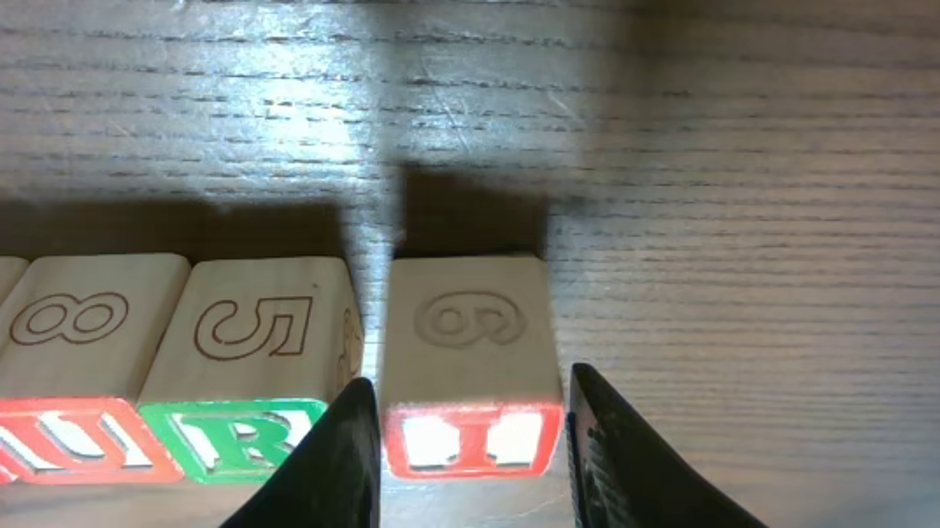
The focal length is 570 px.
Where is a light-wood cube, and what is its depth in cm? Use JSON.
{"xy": [472, 407], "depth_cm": 8.5}
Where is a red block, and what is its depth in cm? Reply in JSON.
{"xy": [64, 441], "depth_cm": 9.4}
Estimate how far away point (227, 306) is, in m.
0.101
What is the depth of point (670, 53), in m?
0.083
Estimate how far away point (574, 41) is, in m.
0.081
